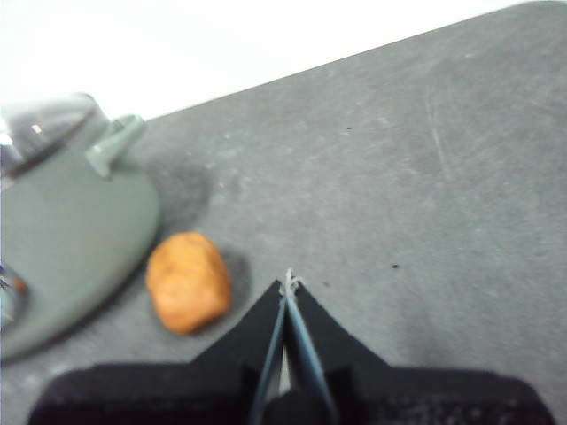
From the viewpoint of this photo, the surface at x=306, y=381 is 9.3 cm away.
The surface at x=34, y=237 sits 28.5 cm from the camera.
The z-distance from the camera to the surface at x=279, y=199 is 41.0 cm.
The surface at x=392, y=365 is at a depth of 23.0 cm.
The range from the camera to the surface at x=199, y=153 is 56.4 cm.
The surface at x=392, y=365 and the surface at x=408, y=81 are 42.8 cm apart.
